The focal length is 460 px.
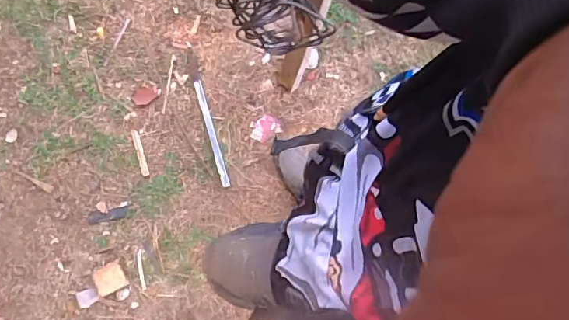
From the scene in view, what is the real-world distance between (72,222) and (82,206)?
5.2cm

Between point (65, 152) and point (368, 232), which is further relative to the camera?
point (65, 152)

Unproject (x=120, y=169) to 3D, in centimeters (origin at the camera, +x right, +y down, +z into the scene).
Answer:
(-49.2, 3.0, 129.5)

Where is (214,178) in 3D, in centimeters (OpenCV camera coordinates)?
(-21.0, 5.2, 132.4)

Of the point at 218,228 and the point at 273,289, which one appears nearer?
the point at 273,289

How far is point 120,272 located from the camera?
1.241 m

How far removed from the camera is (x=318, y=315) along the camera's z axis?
0.483m

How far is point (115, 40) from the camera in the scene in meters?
1.358

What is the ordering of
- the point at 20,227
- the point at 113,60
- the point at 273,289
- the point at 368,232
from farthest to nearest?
the point at 113,60
the point at 20,227
the point at 273,289
the point at 368,232

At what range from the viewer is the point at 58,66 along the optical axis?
4.283 ft

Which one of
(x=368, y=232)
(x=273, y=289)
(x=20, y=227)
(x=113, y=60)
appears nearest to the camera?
(x=368, y=232)

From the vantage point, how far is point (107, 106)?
1321 mm

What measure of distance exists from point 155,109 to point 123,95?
10.7 cm

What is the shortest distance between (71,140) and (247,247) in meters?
0.834

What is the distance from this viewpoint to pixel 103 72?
1340mm

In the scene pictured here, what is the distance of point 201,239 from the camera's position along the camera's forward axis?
1.288 meters

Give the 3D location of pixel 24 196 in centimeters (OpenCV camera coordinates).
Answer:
(-76.0, 11.0, 123.4)

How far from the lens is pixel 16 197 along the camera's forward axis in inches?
48.58

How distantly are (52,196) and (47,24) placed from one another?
55.0 centimetres

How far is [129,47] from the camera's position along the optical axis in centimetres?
136.7

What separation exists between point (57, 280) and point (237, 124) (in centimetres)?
68.0

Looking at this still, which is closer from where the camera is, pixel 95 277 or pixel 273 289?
pixel 273 289

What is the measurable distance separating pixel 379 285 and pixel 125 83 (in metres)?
1.182
